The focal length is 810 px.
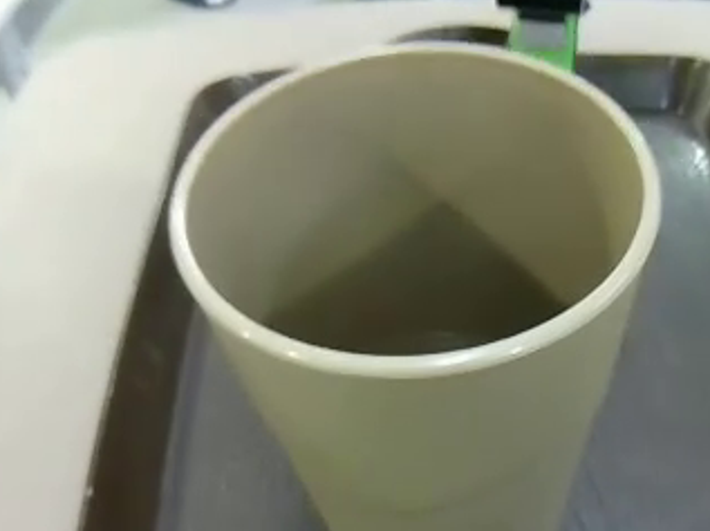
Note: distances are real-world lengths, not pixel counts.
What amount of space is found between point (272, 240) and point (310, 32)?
14.52 inches

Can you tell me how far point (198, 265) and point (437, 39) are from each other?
0.388m

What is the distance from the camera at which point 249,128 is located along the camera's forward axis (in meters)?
0.161

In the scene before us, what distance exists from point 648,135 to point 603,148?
27.1 cm

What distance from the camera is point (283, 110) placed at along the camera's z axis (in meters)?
0.166

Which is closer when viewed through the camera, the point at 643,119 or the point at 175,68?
the point at 643,119

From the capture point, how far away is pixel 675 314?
0.318 metres

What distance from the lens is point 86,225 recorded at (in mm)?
407

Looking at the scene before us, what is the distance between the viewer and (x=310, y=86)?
0.167 metres

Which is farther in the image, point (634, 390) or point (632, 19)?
point (632, 19)

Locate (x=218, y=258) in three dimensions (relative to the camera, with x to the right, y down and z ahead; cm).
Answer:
(-2.6, -0.2, 15.6)

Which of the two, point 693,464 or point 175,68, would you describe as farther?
point 175,68

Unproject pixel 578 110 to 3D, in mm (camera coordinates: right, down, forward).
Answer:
(43, -31, 156)

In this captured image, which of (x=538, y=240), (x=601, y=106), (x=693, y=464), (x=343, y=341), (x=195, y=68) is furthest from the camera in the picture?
(x=195, y=68)

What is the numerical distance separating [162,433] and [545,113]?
204mm

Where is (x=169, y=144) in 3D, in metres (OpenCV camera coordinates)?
(-0.103, -0.068, 0.442)

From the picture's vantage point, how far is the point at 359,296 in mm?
207

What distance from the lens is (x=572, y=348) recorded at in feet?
0.405

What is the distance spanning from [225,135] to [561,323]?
0.075m

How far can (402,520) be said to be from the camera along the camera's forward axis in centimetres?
15.9

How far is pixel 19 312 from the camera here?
0.370 m

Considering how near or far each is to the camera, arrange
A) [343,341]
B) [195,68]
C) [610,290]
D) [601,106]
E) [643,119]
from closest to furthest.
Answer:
[610,290] < [601,106] < [343,341] < [643,119] < [195,68]

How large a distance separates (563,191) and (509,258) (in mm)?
31
